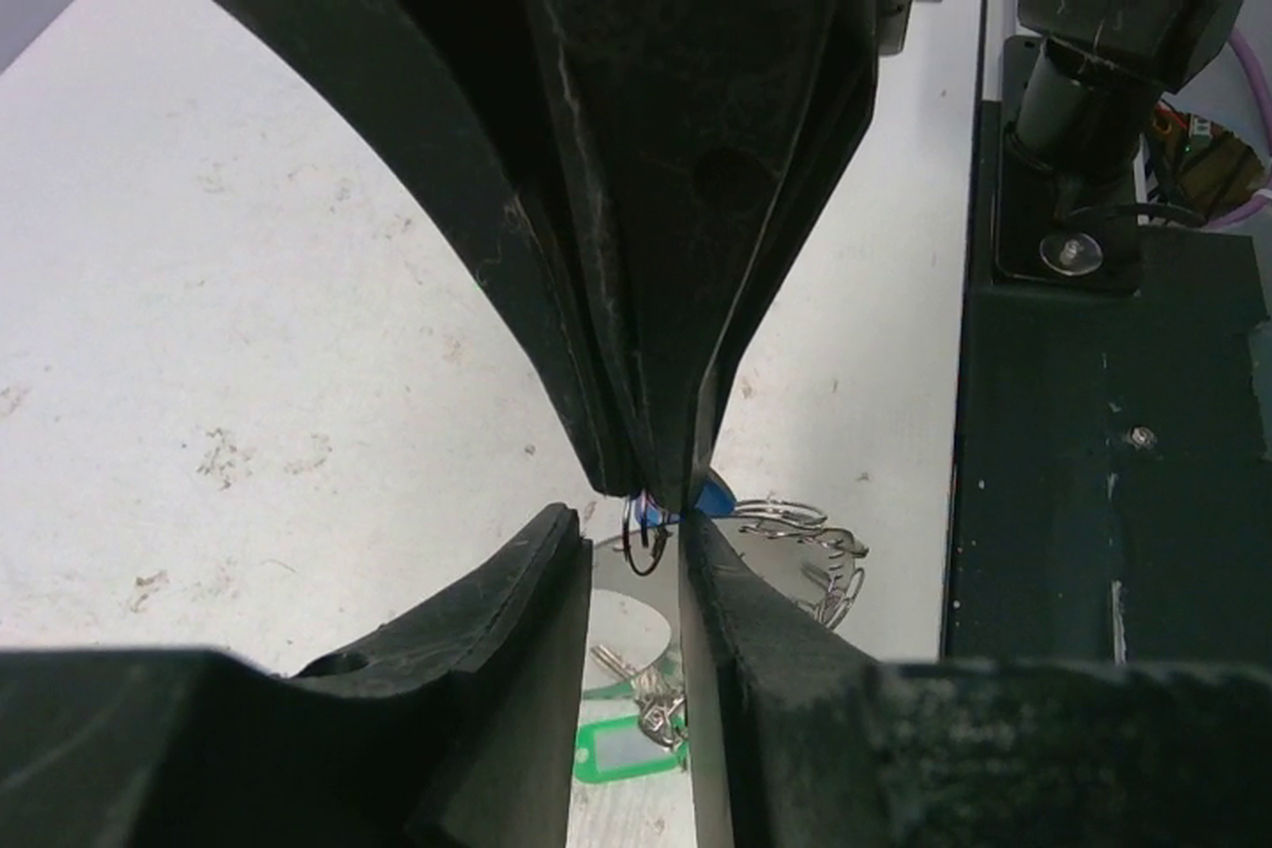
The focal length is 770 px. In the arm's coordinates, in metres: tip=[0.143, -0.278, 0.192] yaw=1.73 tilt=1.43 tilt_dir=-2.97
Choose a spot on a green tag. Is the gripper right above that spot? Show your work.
Green tag: pixel (617, 755)
Going straight down, the gripper lands at: (626, 520)
Gap right in the image ≈ -0.024 m
Gap up in the image ≈ -0.015 m
Image right, in the arm's axes = (cos(yaw), sin(yaw)) = (cos(1.73), sin(1.73)) = (-0.159, 0.987)
Image up, in the arm's axes = (-sin(yaw), cos(yaw)) = (-0.987, -0.159)
Move = gap right × image right + gap up × image up = -0.024 × (-0.159, 0.987) + (-0.015) × (-0.987, -0.159) = (0.019, -0.021) m
New position = tip + move = (0.143, -0.278) + (0.019, -0.021) = (0.162, -0.299) m
Length of the move = √(0.019² + (-0.021)²) = 0.028 m
Lined up (within 0.02 m)? 0.028 ≥ 0.02, so no
